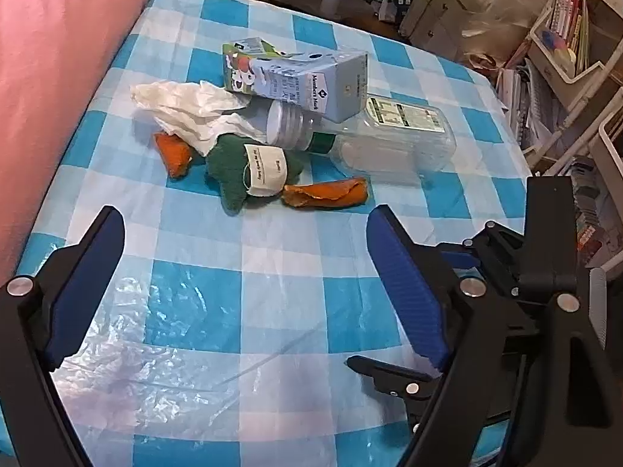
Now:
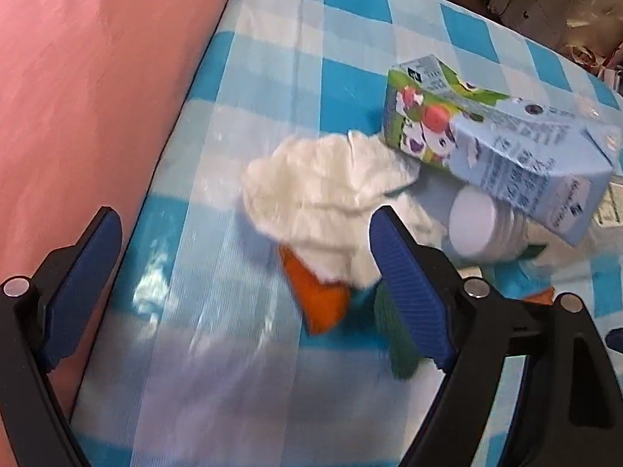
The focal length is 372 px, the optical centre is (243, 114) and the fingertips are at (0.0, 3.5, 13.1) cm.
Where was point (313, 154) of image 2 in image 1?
[174, 87]
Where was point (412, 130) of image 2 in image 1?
[235, 75]
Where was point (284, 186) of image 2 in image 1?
[153, 95]
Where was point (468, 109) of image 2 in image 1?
[265, 57]
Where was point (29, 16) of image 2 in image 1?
[24, 19]
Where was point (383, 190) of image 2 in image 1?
[218, 109]
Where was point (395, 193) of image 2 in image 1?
[228, 111]
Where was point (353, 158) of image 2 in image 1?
[200, 92]
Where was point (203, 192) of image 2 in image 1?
[115, 109]
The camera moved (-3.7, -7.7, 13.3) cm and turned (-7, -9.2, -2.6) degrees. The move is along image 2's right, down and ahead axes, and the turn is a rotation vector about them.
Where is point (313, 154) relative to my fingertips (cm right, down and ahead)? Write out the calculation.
Same point in image 1: (174, 87)
Lens distortion: small
With the camera's turn undone = (174, 87) rotated by (7, 9.2, 2.6) degrees = (236, 40)
Parallax in y = 40 - 154 = -114 px
Pixels from centre = 40 - 114 = -74 px
Depth = (focal length × move down - pixels from centre × move ahead) / parallax = (372 × (-7.7) - (-74) × 13.3) / (-114) = (-2864.4 - (-984.2)) / (-114) = -1880.2 / (-114) = 16.5 cm
Right of the camera = (x - centre x) × depth / focal length = (313 - 243) × 16.5 / 372 = 3.1 cm
Down from the camera = (y - centre y) × depth / focal length = (154 - 114) × 16.5 / 372 = 1.8 cm
Offset = (right, down, depth) - fingertips = (3.1, 1.8, 16.5) - (0.0, 3.5, 13.1) = (3.1, -1.7, 3.4) cm
Between the fingers? no
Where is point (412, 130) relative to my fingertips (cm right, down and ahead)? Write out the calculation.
Same point in image 1: (235, 75)
Lens distortion: too large to triangulate
Estimated depth ≈ 16.8 cm
Right of the camera ≈ 8.2 cm
Down from the camera ≈ 0.8 cm
Offset = (right, down, depth) - fingertips = (8.2, 0.8, 16.8) - (0.0, 3.5, 13.1) = (8.2, -2.7, 3.7) cm
Between the fingers? no
